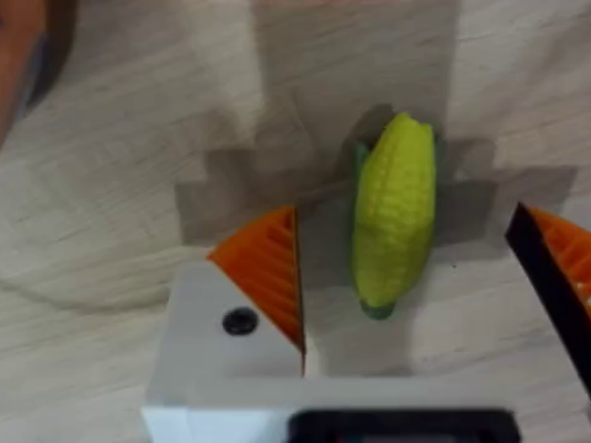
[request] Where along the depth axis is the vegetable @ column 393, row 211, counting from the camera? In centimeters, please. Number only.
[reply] 17.9
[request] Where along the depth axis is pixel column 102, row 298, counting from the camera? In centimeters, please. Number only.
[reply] 22.0
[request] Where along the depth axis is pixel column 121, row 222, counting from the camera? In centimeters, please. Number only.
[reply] 20.3
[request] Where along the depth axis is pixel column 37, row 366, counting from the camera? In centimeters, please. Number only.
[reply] 23.4
